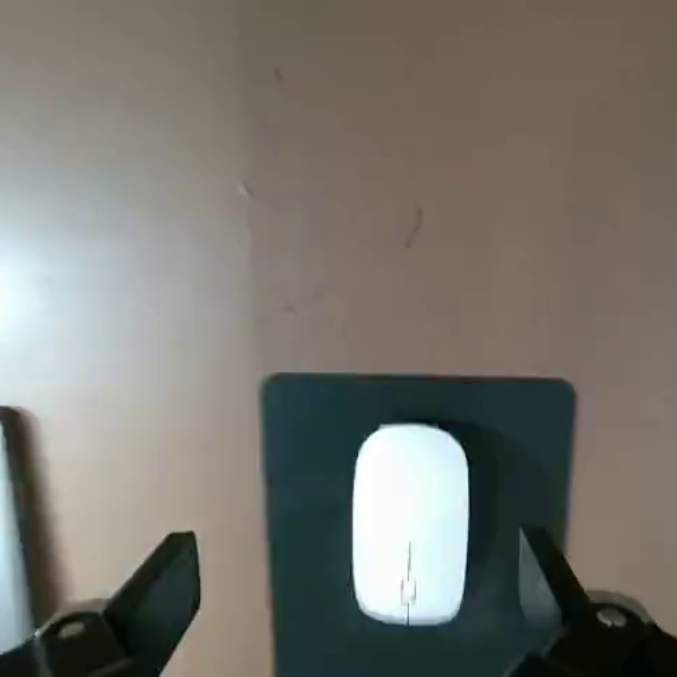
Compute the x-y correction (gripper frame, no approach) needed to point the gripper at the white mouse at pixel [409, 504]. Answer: 0.016 meters right, 0.041 meters down
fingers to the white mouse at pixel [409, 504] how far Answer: 0.122 meters
